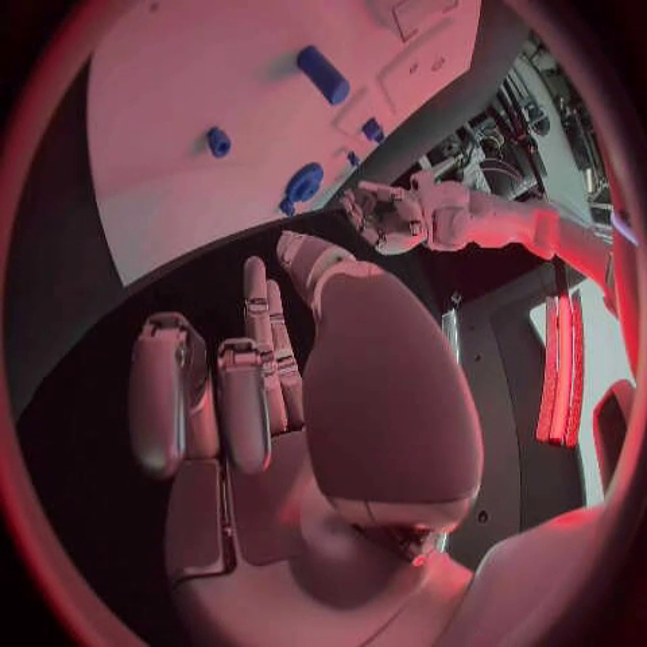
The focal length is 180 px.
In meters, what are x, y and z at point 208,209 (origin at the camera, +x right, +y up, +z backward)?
(-0.113, 0.093, -0.152)

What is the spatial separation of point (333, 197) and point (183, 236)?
340 mm

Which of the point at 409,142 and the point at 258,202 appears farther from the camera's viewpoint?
the point at 409,142

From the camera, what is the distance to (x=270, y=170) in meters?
0.172

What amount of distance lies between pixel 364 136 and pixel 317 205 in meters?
0.174

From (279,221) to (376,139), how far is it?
0.662 feet

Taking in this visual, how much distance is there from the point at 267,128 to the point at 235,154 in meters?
0.033

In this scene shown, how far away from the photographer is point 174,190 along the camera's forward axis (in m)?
0.100

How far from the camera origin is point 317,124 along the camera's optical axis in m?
0.149

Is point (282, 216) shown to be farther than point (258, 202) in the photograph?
Yes

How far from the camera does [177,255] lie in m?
0.165

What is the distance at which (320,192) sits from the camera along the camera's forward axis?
314 mm

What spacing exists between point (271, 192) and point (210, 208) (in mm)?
87

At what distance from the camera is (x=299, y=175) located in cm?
21.1

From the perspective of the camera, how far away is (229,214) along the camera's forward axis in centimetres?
18.8

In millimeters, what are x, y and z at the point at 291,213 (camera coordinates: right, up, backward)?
(-41, 134, -258)

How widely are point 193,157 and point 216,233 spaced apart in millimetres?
113

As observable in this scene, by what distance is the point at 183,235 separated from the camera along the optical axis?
0.150 meters

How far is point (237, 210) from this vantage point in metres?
0.195

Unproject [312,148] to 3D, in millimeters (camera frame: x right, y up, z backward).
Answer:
(-8, 169, -183)
